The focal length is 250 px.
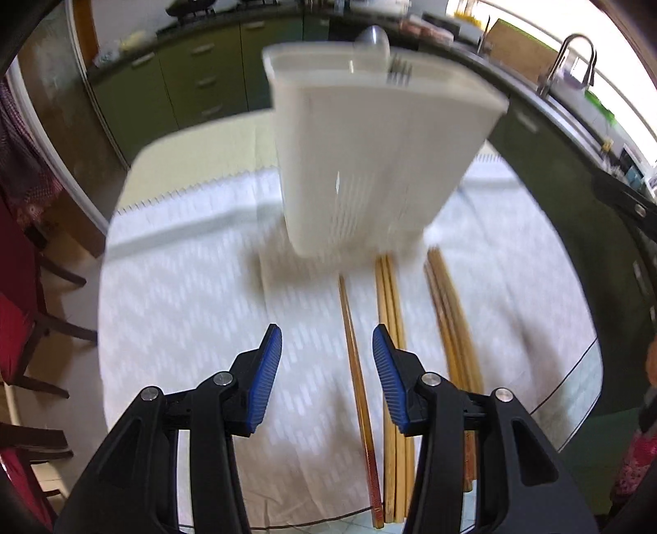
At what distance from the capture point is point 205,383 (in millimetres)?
72

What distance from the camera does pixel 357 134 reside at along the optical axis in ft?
0.371

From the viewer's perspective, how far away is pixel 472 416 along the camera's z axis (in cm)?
6.2

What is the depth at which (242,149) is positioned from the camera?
28.8cm

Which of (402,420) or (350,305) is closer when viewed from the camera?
(402,420)

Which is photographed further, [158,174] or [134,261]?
[158,174]

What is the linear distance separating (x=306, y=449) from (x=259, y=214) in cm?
21.4

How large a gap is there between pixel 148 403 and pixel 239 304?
0.144 m

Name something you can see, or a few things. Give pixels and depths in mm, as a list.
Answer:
- fork (398, 73): 128 mm
- caddy (369, 164): 136 mm

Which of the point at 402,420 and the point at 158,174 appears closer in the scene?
the point at 402,420

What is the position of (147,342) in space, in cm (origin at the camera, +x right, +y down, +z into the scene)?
(-15.8, 6.4, 17.6)

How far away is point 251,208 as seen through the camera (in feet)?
0.802

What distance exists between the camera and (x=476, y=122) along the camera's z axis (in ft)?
0.371

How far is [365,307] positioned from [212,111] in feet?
5.425

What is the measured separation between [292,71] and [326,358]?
0.200 meters

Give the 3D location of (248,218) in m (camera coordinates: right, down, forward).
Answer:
(-0.076, -0.050, 0.239)

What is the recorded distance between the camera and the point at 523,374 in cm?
18.2

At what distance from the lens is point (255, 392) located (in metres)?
0.074
